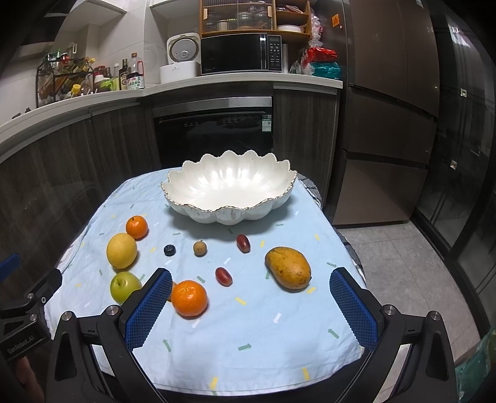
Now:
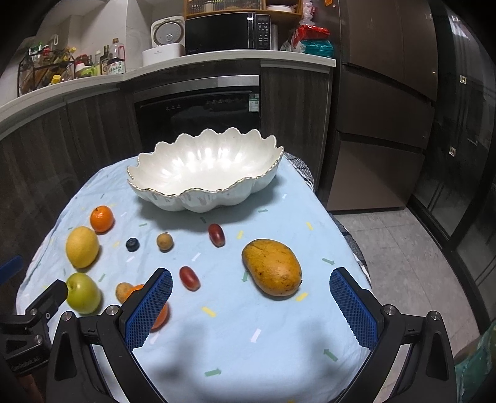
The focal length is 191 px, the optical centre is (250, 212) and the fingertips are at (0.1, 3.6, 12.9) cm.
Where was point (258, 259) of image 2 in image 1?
[279, 261]
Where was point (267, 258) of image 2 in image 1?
[286, 260]
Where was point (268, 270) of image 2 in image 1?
[287, 268]
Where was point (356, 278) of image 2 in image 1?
[356, 278]
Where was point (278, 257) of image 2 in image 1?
[294, 259]
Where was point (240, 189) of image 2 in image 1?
[263, 207]
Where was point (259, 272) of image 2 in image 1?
[280, 271]
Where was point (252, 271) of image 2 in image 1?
[273, 270]
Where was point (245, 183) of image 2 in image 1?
[268, 203]
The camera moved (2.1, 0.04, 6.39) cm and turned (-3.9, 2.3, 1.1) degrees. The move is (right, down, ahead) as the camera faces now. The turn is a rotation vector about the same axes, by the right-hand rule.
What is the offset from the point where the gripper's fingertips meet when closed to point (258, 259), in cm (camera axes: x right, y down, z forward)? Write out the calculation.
Match in image 1: (279, 261)
Lens distortion: small
Corrected for the turn = (279, 261) rotated by (3.9, -2.3, -1.1) degrees = (272, 247)
Shift in x = 272 - 258 = 14 px
Pixels from centre = 272 - 250 = 22 px
Depth = (focal length * move right - pixels from centre * move ahead) / shift = (191 * 2.1 - 22 * 6.39) / 14 = (401.1 - 140.58) / 14 = 260.52 / 14 = 18.6 cm
Right of the camera = (x - centre x) * depth / focal length = (258 - 250) * 18.6 / 191 = 0.8 cm
Down from the camera = (y - centre y) * depth / focal length = (259 - 212) * 18.6 / 191 = 4.6 cm
Offset = (right, down, depth) - fingertips = (0.8, 4.6, 18.6) - (0.1, 3.6, 12.9) = (0.7, 1.0, 5.7) cm
If I closed now, would that point be between the fingertips? no
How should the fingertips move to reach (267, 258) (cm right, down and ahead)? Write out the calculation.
Match in image 1: (286, 260)
Lens distortion: small
Corrected for the turn = (286, 260) rotated by (3.9, -2.3, -1.1) degrees = (278, 246)
Shift in y = 246 - 258 = -12 px
Pixels from centre = 246 - 212 = 34 px
Depth = (focal length * move down - pixels from centre * move ahead) / shift = (191 * 0.04 - 34 * 6.39) / (-12) = (7.64 - 217.26) / (-12) = -209.62 / (-12) = 17.5 cm
Right of the camera = (x - centre x) * depth / focal length = (267 - 250) * 17.5 / 191 = 1.6 cm
Down from the camera = (y - centre y) * depth / focal length = (258 - 212) * 17.5 / 191 = 4.2 cm
Offset = (right, down, depth) - fingertips = (1.6, 4.2, 17.5) - (0.1, 3.6, 12.9) = (1.5, 0.6, 4.6) cm
If I closed now, would that point be between the fingertips? no
